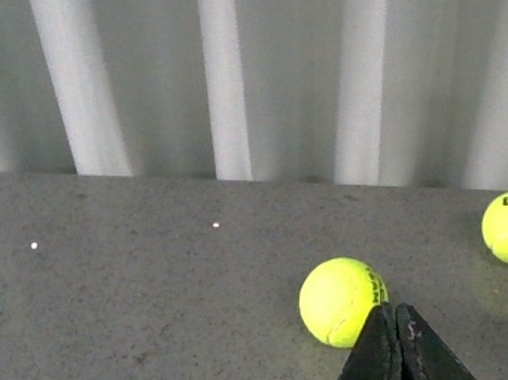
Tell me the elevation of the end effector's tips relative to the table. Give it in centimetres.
27.7 cm
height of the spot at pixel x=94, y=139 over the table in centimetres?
4.2 cm
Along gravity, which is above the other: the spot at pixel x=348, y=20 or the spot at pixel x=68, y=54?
the spot at pixel x=348, y=20
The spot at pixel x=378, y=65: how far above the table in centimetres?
14.1 cm
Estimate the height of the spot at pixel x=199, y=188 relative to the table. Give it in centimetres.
0.0 cm
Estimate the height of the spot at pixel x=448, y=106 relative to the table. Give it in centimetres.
9.1 cm
